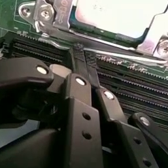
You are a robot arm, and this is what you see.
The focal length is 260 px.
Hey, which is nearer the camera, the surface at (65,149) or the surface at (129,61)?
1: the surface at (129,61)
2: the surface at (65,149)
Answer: 2
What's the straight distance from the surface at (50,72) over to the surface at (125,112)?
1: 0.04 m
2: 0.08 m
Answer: 2
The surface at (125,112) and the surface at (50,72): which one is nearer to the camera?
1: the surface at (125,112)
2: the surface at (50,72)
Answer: 2
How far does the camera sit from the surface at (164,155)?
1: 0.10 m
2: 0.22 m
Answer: 1
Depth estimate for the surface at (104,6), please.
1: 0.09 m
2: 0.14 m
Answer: 2
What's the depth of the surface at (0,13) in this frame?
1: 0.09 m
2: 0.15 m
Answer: 2
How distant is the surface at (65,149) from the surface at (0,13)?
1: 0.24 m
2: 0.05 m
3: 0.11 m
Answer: 3
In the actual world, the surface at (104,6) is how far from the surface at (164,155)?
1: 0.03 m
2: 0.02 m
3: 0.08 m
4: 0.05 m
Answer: 3
